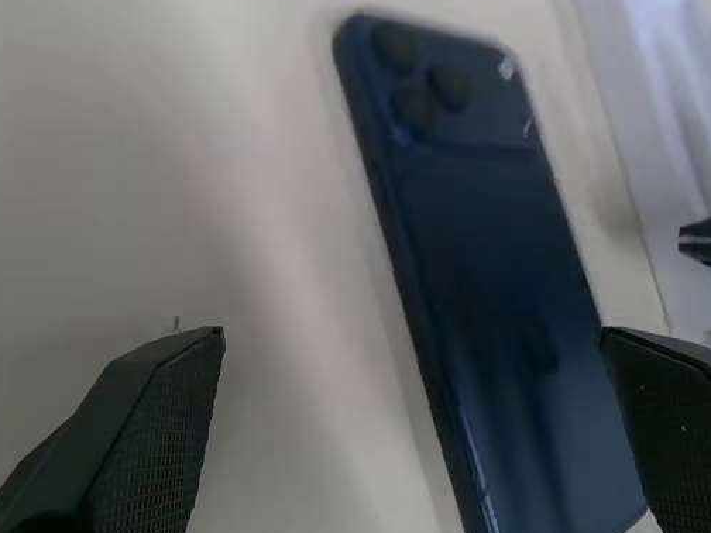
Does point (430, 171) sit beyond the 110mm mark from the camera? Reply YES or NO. YES
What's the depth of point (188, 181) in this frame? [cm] Roughly 12cm from the viewpoint.
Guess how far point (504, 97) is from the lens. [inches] Maybe 8in.
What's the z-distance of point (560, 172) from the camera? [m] Close to 0.22m.
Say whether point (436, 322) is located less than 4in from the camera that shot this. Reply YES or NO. NO
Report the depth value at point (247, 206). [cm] Roughly 13cm from the viewpoint.
